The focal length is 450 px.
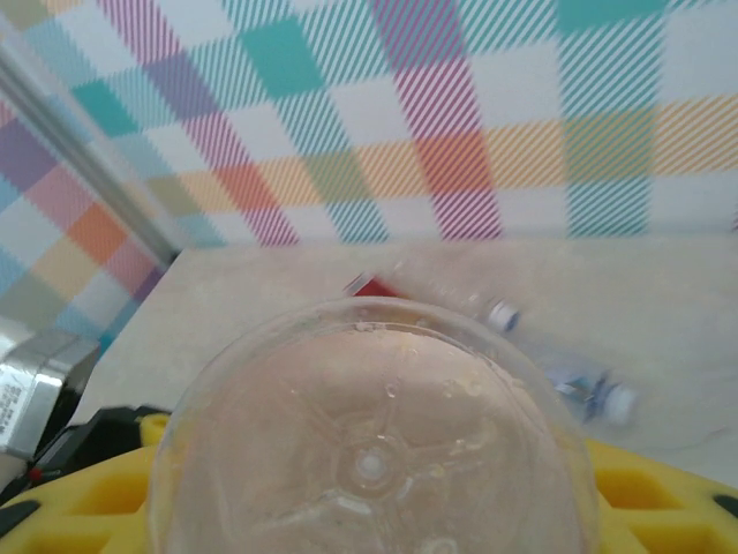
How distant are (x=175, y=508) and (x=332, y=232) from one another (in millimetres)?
702

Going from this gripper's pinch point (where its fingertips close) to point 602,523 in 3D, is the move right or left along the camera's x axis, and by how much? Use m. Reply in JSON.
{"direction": "right", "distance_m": 0.029}

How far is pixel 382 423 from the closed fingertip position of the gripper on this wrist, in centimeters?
1.6

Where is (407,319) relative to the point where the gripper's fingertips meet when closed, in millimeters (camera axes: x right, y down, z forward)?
(8, -27, 0)

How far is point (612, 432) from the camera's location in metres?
0.417

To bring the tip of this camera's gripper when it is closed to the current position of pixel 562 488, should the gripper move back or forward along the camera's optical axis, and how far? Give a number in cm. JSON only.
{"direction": "back", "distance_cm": 2.7}

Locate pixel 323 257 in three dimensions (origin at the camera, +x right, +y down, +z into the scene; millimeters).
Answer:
(-66, -34, 747)

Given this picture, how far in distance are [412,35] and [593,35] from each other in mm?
175

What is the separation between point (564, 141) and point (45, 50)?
0.729 m

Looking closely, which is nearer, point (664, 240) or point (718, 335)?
point (718, 335)

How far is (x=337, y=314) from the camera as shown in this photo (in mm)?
93

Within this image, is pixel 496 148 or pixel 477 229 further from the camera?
pixel 477 229

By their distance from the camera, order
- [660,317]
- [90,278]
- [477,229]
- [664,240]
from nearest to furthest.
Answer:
[660,317]
[664,240]
[477,229]
[90,278]

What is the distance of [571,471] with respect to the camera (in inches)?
2.66

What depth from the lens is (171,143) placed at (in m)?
0.720

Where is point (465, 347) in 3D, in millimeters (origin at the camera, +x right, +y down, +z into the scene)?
(20, 13, 88)

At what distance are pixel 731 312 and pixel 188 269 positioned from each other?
0.823 m

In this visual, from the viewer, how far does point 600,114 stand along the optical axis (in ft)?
1.560

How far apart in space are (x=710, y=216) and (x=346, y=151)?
0.449 m

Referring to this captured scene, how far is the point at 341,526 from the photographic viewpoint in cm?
6.6

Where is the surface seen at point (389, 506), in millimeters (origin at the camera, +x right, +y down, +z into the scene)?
(4, 34, 68)

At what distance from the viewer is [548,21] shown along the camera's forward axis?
0.426 metres

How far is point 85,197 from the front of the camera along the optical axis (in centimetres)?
82.0

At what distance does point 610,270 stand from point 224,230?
0.645m

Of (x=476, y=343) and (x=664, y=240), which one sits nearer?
(x=476, y=343)

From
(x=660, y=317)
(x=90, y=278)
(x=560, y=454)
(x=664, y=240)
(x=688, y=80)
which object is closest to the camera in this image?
(x=560, y=454)

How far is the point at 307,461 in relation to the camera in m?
0.075
